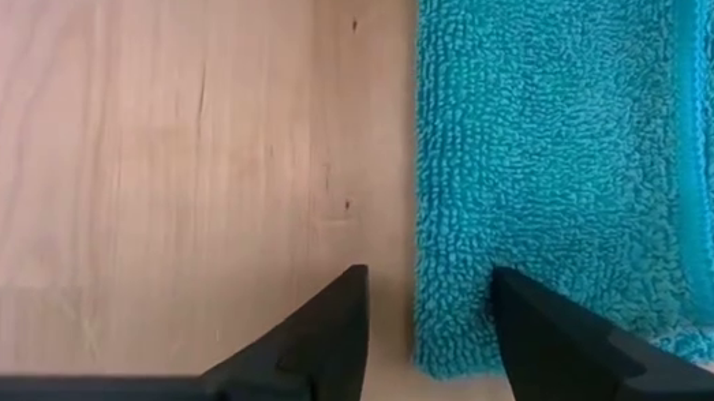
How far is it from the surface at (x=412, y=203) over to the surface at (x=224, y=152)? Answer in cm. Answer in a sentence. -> They're about 5.0 centimeters apart.
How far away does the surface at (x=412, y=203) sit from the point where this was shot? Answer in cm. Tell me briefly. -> Estimated at 11.7 centimeters.
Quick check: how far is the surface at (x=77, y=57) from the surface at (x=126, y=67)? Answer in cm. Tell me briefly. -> 1.2 centimeters or so.
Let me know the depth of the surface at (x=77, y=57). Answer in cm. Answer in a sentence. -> I'd estimate 11.6 centimeters.
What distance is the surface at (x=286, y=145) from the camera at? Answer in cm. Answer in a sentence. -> Its depth is about 11.6 centimeters.
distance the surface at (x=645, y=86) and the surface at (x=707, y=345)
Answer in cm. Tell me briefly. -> About 7.1 centimeters.
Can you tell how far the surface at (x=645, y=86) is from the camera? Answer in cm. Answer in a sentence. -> That's 11.6 centimeters.
